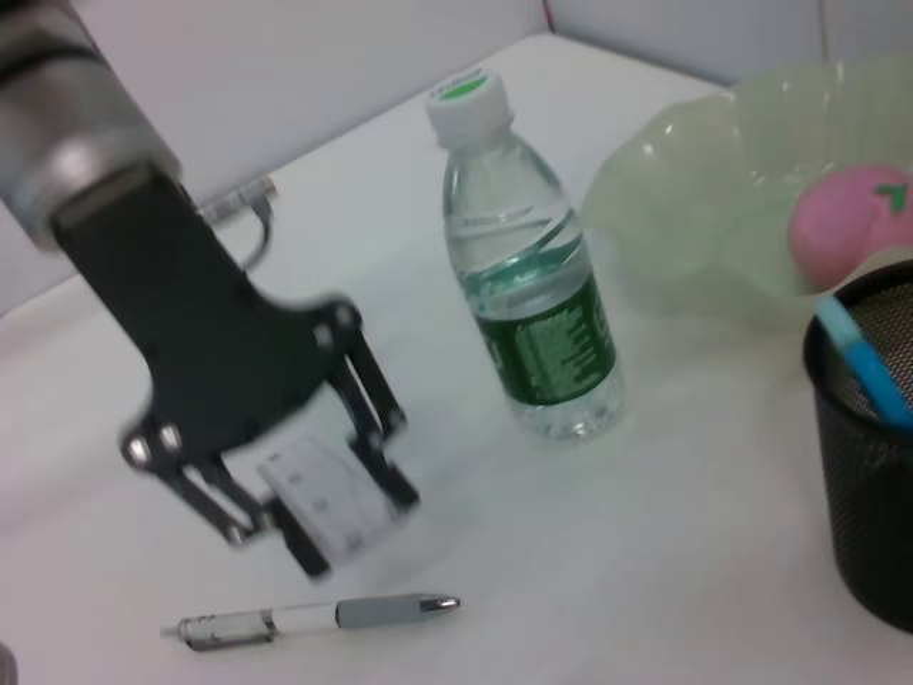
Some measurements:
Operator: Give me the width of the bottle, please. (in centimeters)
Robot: 5.8 centimetres
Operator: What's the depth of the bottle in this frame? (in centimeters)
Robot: 37.2 centimetres
